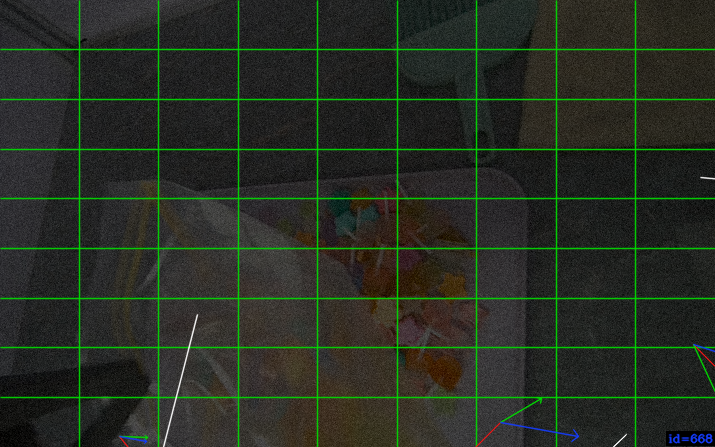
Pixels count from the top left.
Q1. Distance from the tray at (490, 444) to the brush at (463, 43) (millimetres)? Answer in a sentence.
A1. The distance separating the brush at (463, 43) and the tray at (490, 444) is roughly 310mm.

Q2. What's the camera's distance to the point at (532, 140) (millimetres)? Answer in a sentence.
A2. The camera is separated from the point at (532, 140) by 364mm.

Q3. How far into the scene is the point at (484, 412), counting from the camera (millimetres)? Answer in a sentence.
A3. The distance between the lens and the point at (484, 412) is 321mm.

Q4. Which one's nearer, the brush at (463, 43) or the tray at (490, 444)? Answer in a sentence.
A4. When the brush at (463, 43) and the tray at (490, 444) are compared by distance to the camera, the closer is the tray.

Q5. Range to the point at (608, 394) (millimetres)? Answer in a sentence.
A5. In camera coordinates, the point at (608, 394) has a depth of 306mm.

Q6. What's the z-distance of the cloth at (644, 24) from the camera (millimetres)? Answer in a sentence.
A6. The distance from the camera to the cloth at (644, 24) is 358mm.

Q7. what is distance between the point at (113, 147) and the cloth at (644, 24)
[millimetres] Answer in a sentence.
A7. As the crow flies, the point at (113, 147) to the cloth at (644, 24) is 595mm.

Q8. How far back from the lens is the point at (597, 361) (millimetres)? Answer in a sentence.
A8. Looking through the camera, the point at (597, 361) is about 313mm away.

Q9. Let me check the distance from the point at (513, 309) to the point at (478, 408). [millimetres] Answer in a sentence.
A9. The point at (513, 309) and the point at (478, 408) sit about 74mm from each other.

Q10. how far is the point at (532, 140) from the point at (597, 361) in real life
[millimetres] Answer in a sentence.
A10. In the real scene, the point at (597, 361) and the point at (532, 140) are separated by 159mm, point to point.

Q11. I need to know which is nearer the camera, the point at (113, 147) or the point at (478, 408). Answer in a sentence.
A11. Between the point at (113, 147) and the point at (478, 408), the one that comes first in depth is the point at (478, 408).

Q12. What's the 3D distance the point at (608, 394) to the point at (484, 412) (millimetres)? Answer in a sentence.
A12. From the point at (608, 394) to the point at (484, 412) it is 78mm.

